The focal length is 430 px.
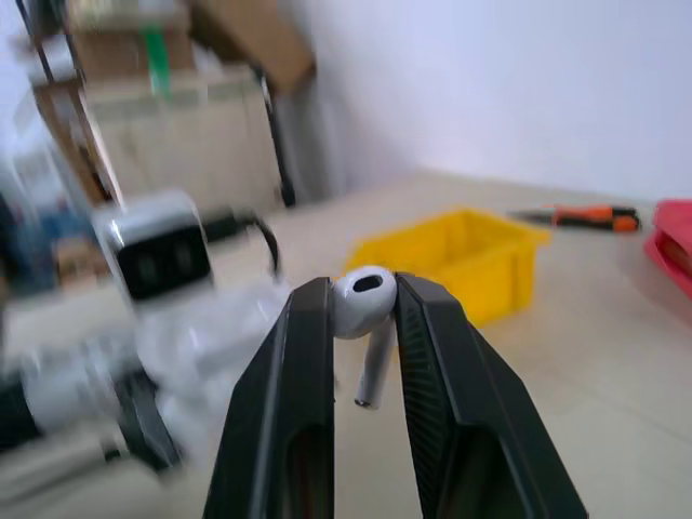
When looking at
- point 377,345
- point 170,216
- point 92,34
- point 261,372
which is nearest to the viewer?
point 261,372

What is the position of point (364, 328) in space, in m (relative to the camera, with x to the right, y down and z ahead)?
(0.006, 0.016, 0.096)

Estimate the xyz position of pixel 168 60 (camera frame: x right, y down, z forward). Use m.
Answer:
(-0.372, -0.430, 0.924)

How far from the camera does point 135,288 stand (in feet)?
0.702

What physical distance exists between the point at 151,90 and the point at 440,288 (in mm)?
1008

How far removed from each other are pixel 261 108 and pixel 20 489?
93.2 cm

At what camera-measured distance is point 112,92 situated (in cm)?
88.8

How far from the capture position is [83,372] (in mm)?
258

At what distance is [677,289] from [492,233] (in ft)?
0.629

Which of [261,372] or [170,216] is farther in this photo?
[170,216]

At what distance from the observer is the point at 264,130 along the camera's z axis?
1093 millimetres

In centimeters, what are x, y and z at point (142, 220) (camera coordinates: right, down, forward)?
(-9.6, -1.8, 20.7)

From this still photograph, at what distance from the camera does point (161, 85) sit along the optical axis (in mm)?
928

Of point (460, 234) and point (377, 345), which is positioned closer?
point (377, 345)

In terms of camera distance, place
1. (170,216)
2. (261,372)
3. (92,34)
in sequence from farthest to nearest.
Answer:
1. (92,34)
2. (170,216)
3. (261,372)

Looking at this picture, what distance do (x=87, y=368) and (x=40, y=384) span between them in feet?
0.094

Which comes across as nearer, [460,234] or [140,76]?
[460,234]

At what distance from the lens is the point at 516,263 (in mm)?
404

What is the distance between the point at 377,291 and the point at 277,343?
0.101 feet

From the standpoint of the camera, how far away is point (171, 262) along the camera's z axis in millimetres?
217

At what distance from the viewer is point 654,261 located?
0.484m

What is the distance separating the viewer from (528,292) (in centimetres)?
42.6

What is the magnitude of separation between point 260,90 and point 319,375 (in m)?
1.097
